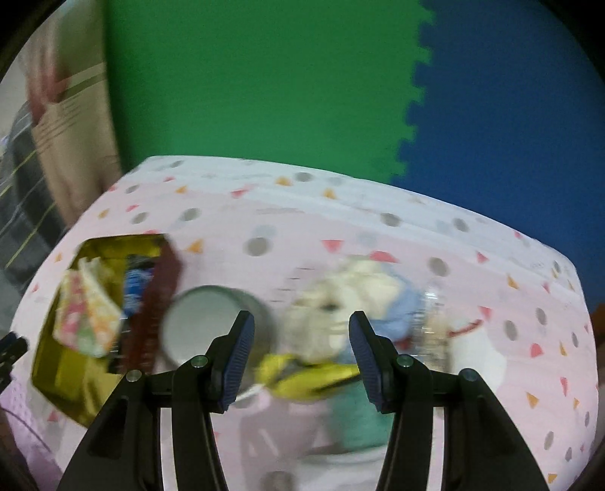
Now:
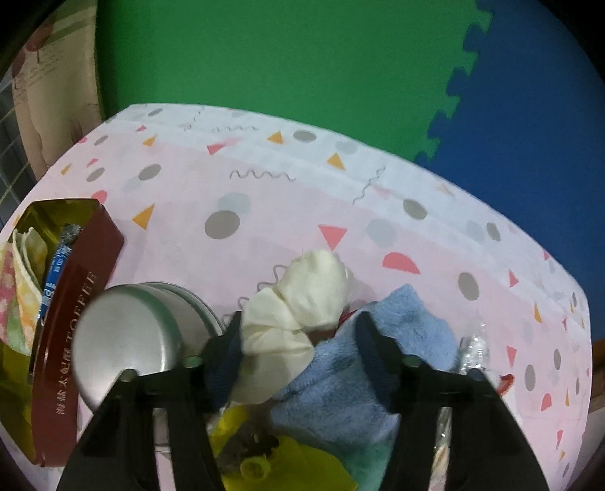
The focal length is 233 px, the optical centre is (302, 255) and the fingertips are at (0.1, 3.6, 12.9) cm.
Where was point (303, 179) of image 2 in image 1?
[308, 210]
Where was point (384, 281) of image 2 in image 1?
[373, 269]
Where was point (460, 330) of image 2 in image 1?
[433, 297]
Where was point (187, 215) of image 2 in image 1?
[229, 243]
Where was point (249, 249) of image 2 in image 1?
[280, 261]
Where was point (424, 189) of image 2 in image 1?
[398, 203]
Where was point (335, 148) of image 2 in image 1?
[327, 183]
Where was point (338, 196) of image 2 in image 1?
[334, 219]
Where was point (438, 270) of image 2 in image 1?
[413, 259]
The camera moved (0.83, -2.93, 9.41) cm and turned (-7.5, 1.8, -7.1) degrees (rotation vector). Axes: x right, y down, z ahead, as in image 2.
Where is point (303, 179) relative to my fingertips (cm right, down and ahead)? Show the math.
Same point in image 1: (308, 210)
Lens distortion: small
With the camera's turn undone = (308, 210) rotated by (7.5, -1.8, 7.1) degrees = (308, 178)
Parallax in x = 308 - 303 = 5 px, too small to triangulate
Depth by eye ≈ 23.7 cm
Right of the camera ≈ 0.1 cm
Down from the camera ≈ -8.0 cm
Offset = (right, down, depth) - fingertips = (0.1, -8.0, 23.7) - (0.1, 3.6, 12.9) = (0.0, -11.6, 10.8) cm
Would closing now pinch that exact spot? no
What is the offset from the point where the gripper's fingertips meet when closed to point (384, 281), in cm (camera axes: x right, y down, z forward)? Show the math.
Same point in image 1: (373, 269)
Lens distortion: small
With the camera's turn undone = (373, 269) rotated by (7.5, -1.8, 7.1) degrees = (365, 247)
Parallax in y = 247 - 281 = -34 px
Pixels from centre = 247 - 255 = -8 px
Depth = (focal length * move down - pixels from centre * move ahead) / parallax = (233 * (-2.93) - (-8) * 9.41) / (-34) = (-682.69 - (-75.28)) / (-34) = -607.41 / (-34) = 17.9 cm
Right of the camera ≈ 6.6 cm
Down from the camera ≈ 2.1 cm
Offset = (right, down, depth) - fingertips = (6.6, 2.1, 17.9) - (0.1, 3.6, 12.9) = (6.5, -1.5, 5.0) cm
Would closing now pinch that exact spot? no
